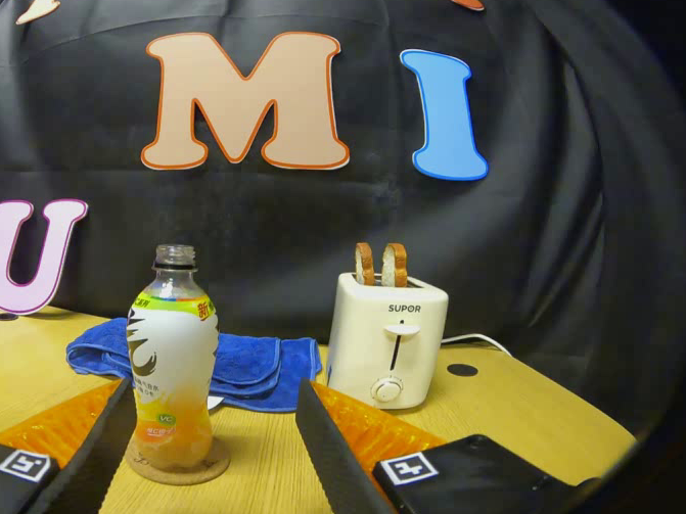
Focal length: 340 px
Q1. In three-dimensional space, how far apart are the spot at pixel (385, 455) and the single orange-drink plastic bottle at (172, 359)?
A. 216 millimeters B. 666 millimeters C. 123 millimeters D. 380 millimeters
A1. C.

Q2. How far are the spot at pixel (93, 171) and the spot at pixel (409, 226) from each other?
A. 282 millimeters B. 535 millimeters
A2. B.

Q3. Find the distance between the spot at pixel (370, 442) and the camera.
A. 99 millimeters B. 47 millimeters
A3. A.

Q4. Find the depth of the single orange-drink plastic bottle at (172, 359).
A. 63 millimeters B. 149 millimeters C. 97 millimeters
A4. B.

